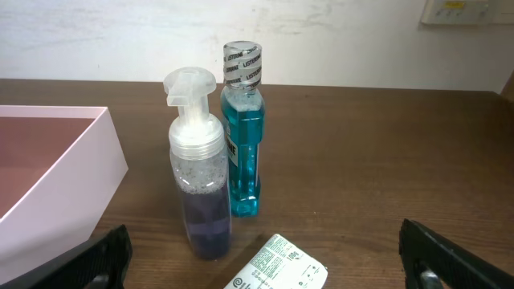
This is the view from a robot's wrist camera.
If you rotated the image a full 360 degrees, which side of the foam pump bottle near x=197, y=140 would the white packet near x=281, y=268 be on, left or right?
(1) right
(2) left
1
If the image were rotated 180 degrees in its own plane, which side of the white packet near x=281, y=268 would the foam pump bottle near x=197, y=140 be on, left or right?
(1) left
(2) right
2
